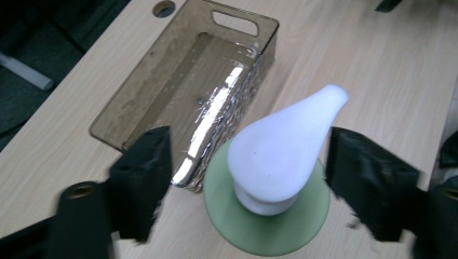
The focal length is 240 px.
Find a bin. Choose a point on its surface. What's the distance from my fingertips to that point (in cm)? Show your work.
Where the fingertips would meet: pixel (249, 145), depth: about 11.4 cm
Bin: pixel (135, 113), depth: about 36.8 cm
Forward = object depth - fingertip depth = 36.8 - 11.4 = 25.4 cm
Right of the fingertips: about -15.6 cm
Down from the fingertips: about -3.2 cm
Straight-line distance = sqrt(forward^2 + right^2 + down^2) = sqrt(25.4^2 + (-15.6)^2 + (-3.2)^2) = 30.0 cm
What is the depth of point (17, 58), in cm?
131.6
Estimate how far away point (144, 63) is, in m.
0.337
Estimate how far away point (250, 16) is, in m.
0.343
